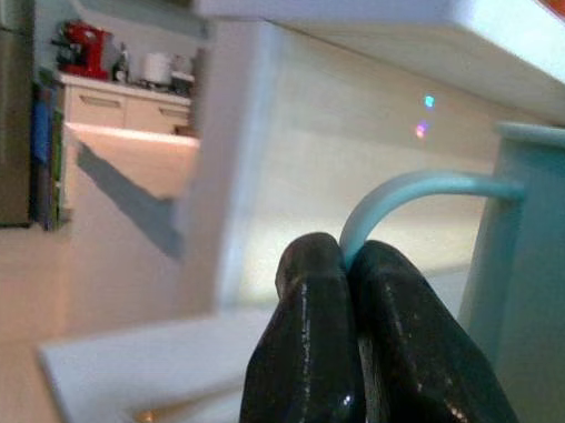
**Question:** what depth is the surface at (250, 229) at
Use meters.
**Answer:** About 0.438 m.

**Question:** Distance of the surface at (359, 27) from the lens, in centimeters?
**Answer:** About 32.8 cm.

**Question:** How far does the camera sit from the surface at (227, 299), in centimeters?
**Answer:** About 45.3 cm.

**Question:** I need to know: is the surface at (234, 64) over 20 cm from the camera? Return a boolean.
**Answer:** True

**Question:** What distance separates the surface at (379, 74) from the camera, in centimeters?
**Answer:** About 47.1 cm.

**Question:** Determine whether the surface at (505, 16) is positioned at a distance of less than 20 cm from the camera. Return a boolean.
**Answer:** False

